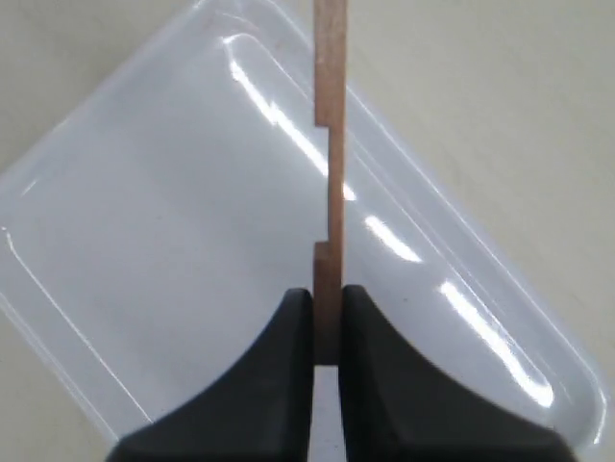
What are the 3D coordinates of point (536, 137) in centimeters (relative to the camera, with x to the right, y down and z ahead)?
(10.4, -3.4, 21.6)

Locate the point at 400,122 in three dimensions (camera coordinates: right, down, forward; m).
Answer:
(0.044, -0.042, 0.220)

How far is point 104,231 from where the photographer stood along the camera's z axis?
229 millimetres

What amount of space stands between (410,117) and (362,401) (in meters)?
0.17

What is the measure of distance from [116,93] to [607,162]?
227mm

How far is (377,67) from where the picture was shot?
8.69 inches

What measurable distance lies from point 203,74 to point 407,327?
15.2 cm

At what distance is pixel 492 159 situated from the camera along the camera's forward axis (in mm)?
218

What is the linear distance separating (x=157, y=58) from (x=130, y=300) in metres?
0.12

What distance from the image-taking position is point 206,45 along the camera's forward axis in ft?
0.73

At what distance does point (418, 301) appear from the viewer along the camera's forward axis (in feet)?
0.72

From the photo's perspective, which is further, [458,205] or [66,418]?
[66,418]

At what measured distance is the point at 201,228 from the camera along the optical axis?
0.23m

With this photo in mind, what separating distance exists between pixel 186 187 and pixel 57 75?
8.4cm

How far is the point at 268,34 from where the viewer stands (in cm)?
22.1

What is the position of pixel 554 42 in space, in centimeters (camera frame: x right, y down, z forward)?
(11.2, -7.6, 21.5)

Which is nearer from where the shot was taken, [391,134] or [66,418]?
[391,134]

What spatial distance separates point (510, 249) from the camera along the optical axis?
0.716 ft

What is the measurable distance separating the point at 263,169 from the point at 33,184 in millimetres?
112

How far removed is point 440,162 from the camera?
21.9cm
